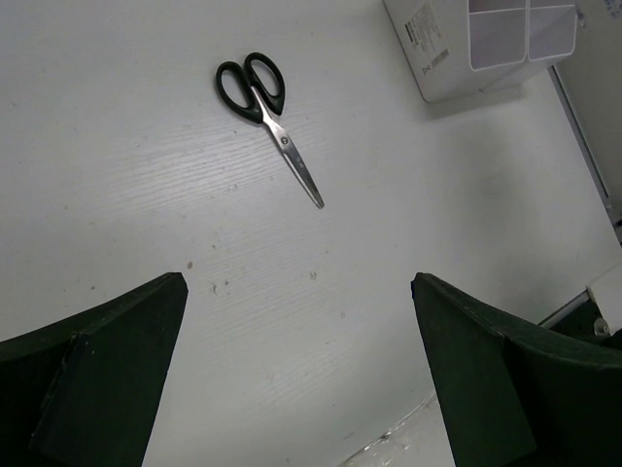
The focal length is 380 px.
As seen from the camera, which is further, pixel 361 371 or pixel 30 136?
pixel 361 371

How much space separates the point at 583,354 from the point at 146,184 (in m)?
0.305

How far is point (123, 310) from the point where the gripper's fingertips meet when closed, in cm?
6.5

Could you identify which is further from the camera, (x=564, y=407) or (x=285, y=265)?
(x=285, y=265)

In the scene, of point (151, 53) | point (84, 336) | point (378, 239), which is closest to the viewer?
point (84, 336)

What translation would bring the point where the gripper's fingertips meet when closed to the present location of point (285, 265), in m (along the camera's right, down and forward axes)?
(-0.019, 0.007, 0.189)

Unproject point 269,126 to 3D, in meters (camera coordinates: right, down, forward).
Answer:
(-0.041, -0.104, 0.353)

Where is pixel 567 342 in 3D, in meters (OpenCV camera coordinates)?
(0.054, 0.022, 0.080)

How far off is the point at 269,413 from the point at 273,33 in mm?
353

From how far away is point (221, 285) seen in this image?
31.3 cm

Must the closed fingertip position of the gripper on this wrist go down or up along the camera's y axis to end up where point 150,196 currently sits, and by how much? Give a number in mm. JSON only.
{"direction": "up", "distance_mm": 51}

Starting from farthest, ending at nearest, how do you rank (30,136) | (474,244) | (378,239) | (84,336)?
(474,244) > (378,239) > (30,136) > (84,336)

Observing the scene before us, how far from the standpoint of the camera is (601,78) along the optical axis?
569 mm

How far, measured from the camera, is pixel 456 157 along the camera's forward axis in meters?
0.445

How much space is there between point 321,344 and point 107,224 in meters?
0.201

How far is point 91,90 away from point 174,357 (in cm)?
22.0

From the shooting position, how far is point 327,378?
1.098 ft

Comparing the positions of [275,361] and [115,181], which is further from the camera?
[275,361]

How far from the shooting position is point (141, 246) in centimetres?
29.4

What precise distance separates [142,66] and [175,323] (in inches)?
10.56

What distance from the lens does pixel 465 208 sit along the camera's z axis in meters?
0.436

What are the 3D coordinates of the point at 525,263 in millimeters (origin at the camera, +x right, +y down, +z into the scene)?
(258, 29, 460)

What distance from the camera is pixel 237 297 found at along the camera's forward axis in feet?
1.039

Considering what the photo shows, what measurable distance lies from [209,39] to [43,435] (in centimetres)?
35.5

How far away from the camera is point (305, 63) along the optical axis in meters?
0.384

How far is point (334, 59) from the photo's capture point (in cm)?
39.9

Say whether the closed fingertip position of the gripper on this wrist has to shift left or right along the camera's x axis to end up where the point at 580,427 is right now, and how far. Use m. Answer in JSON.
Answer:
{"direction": "right", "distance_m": 0.049}
